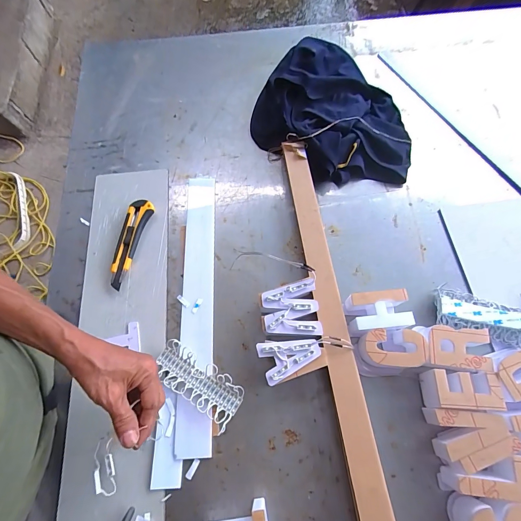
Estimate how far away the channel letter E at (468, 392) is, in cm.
42.4
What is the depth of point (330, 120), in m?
0.56
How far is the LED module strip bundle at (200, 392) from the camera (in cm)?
44.7
